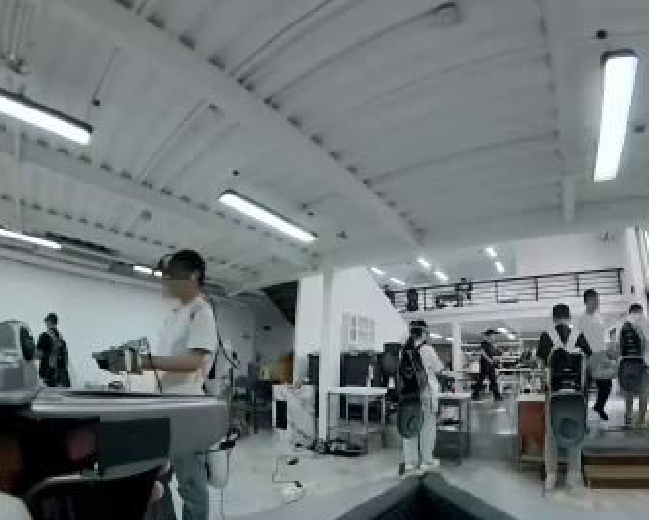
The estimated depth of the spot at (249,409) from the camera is 4.54 m.
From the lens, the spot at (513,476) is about 1.73 m away.
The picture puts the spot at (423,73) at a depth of 1.63 m.
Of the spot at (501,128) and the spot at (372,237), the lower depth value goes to the spot at (501,128).
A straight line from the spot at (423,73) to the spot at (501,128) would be 0.73 m long.
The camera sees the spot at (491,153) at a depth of 2.10 m.
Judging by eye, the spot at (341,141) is 2.36 m from the camera.
